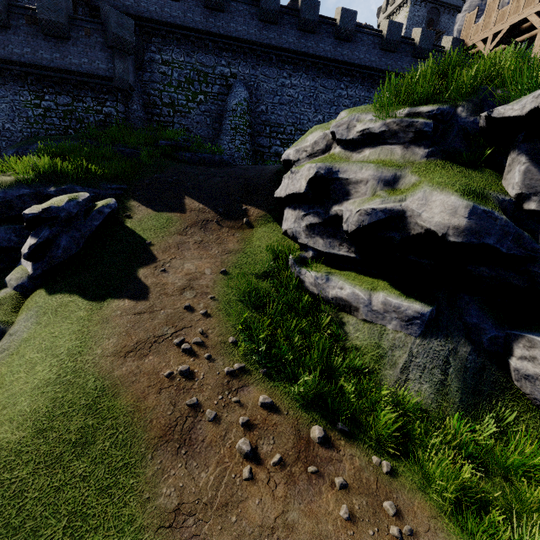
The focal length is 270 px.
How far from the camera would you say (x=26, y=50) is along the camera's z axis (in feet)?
51.9

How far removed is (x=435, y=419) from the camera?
6.27 meters

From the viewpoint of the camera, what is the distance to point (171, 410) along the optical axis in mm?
5531

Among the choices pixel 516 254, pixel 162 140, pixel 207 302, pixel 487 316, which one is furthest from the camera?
pixel 162 140

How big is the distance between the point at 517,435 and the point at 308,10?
26.6 m

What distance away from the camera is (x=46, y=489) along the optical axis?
420cm

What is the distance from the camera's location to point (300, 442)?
18.1 ft

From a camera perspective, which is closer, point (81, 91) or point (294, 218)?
point (294, 218)

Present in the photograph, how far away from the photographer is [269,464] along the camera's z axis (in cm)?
507

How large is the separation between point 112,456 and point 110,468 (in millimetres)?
195

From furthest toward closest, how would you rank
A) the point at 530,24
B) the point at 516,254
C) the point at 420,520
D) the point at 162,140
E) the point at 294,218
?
the point at 530,24, the point at 162,140, the point at 294,218, the point at 516,254, the point at 420,520

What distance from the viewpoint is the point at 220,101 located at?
21391 mm

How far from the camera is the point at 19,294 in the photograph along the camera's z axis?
8.40 meters

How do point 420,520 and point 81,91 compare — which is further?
point 81,91

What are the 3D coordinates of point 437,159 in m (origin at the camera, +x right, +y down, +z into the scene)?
(4.13, -2.72, 6.66)

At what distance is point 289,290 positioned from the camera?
9.30m

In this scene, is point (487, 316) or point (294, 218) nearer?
point (487, 316)

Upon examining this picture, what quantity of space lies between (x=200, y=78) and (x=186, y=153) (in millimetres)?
8242

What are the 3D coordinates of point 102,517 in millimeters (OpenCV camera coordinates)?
(-2527, 3737, 4074)

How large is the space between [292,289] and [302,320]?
4.41ft

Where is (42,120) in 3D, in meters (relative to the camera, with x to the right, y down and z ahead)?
(-14.65, -9.65, 17.39)

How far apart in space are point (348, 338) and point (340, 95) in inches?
902

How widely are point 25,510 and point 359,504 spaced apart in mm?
5249
